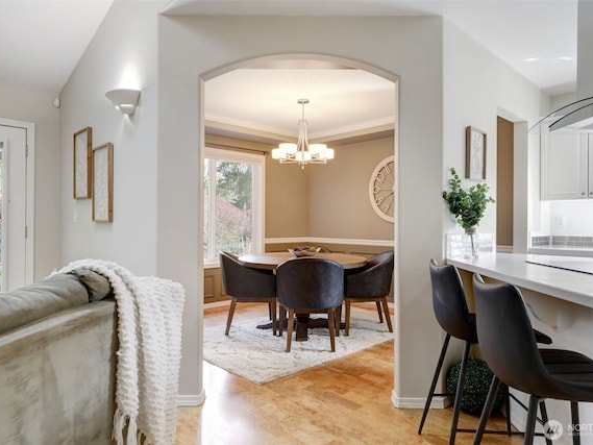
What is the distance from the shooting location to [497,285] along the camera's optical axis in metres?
1.18

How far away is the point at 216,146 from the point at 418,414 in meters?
4.14

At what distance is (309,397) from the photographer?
8.58ft

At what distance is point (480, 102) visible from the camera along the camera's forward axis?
2829mm

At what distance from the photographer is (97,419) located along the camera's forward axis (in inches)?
51.7

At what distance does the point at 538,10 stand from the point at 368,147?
3248 mm

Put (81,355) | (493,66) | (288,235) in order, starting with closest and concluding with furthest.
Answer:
(81,355) < (493,66) < (288,235)

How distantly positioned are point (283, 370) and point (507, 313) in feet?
7.32

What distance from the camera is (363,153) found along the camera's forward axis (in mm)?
5721

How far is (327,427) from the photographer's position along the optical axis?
7.29 ft

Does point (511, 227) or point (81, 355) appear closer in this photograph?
point (81, 355)

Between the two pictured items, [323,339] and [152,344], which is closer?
[152,344]

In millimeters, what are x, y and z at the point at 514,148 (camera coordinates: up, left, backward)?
(708, -2086, -3701)

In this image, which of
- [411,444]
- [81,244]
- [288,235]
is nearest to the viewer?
[411,444]

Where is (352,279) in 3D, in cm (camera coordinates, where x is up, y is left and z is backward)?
(-57, -56, -390)

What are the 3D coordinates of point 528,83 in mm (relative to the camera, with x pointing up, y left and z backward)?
(1258, -2111, -3507)

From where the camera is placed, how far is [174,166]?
251 cm

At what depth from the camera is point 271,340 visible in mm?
3843

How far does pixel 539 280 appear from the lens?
1492 millimetres

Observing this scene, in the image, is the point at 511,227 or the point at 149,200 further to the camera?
the point at 511,227

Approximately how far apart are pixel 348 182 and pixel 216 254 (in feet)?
7.28

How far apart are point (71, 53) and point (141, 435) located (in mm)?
3476

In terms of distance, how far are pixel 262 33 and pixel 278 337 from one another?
2.77m
